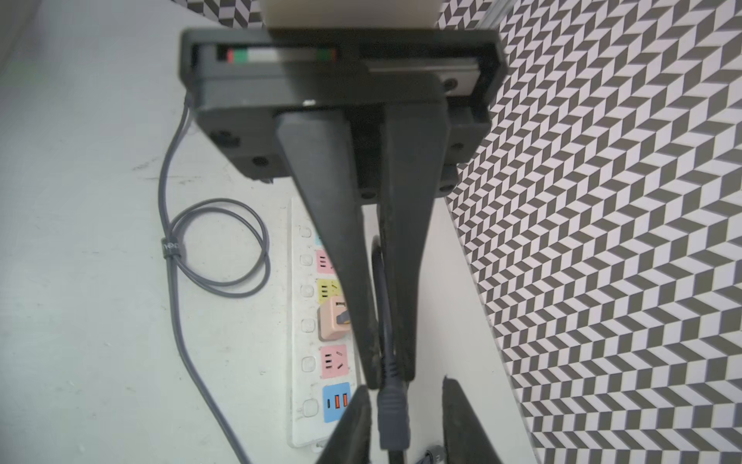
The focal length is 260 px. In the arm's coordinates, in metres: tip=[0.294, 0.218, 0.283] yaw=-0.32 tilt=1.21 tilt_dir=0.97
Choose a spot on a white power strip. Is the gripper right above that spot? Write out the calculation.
White power strip: pixel (323, 372)
Spot straight below the gripper: (399, 390)
Offset right in the picture ≈ 0.083 m (measured in the arm's xy plane; from this camera angle, the point appears left of the landing spot)
Offset up in the picture ≈ 0.059 m
Picture right, in the arm's axes = (cos(yaw), sin(yaw)) = (cos(-0.32), sin(-0.32)) = (0.949, -0.315)
Picture up, in the arm's axes = (-sin(yaw), cos(yaw)) = (0.315, 0.949)
Move = offset right × picture right + offset up × picture up = 0.083 × (0.949, -0.315) + 0.059 × (0.315, 0.949) = (0.097, 0.030) m
New position = tip + move = (0.294, 0.218) + (0.097, 0.030) = (0.391, 0.248) m
Distance to move = √(0.097² + 0.030²) = 0.102 m
Lined up (within 0.02 m)? 0.102 ≥ 0.02, so no
